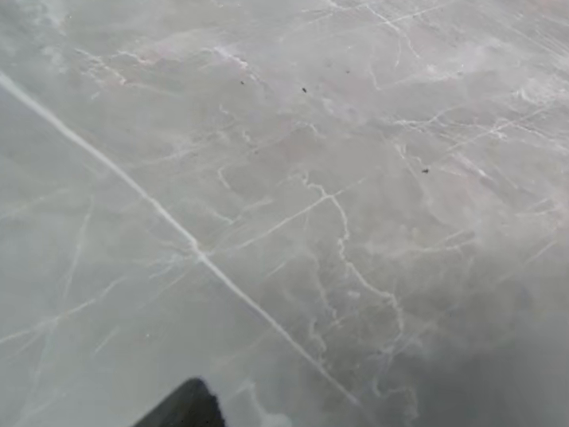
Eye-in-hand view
* **viewer distance to the point at (316,141) (centimetres):** 24.2
* **depth of the point at (543,107) (centimetres):** 24.6
* **camera depth of the point at (136,63) (centimetres):** 26.5
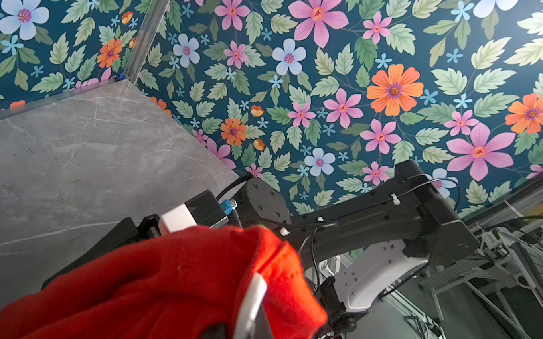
* **viewer distance to the point at (306,81) (centimetres):** 72.3
* **depth of the point at (24,89) (centimetres):** 48.9
* **camera depth of the point at (18,38) (centimetres):** 41.3
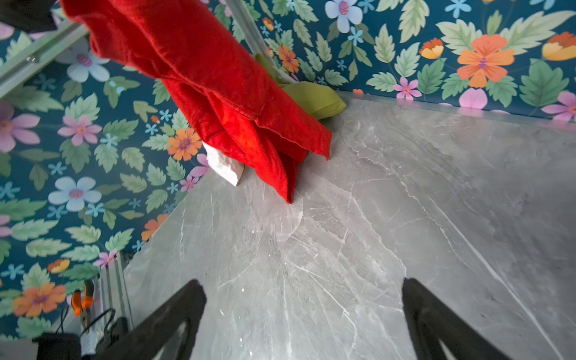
* **viewer distance to the point at (480,58) (centimetres):** 32.9
* **depth of the point at (106,62) (centimetres):** 47.2
* **camera depth of the point at (201,296) (centimetres):** 9.8
